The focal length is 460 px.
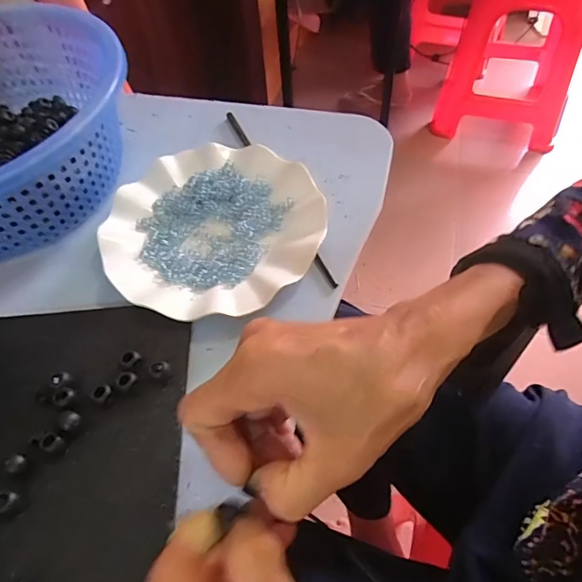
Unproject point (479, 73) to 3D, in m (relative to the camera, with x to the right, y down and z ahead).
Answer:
(0.774, -0.893, 1.885)

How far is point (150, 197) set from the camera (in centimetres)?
41.4

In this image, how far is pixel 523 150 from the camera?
5.087 feet

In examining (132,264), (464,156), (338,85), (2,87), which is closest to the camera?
(132,264)

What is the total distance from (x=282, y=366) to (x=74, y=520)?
0.178 metres

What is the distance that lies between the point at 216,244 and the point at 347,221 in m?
0.114

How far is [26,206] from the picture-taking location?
1.144 ft

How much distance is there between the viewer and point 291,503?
19.3 cm

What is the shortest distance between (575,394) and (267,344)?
70.7cm

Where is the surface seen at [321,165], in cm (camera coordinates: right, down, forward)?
(2.9, -12.1, 44.0)

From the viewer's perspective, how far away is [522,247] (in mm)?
227

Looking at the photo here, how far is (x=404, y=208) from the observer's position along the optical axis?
142.0 cm

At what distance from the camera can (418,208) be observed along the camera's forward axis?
143.8 cm

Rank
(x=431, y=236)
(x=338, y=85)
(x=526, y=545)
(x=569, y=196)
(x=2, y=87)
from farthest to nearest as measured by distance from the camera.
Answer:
(x=338, y=85)
(x=431, y=236)
(x=2, y=87)
(x=526, y=545)
(x=569, y=196)

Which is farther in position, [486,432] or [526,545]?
[486,432]

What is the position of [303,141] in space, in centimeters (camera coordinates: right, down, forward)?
(1.2, -14.9, 45.8)

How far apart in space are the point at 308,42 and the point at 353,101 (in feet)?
1.173

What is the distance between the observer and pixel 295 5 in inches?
67.61

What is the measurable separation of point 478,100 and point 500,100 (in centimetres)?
6.7

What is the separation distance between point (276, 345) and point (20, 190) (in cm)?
25.4

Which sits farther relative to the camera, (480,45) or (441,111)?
(441,111)

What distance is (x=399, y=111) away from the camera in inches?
68.79

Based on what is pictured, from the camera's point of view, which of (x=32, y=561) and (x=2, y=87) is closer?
(x=32, y=561)
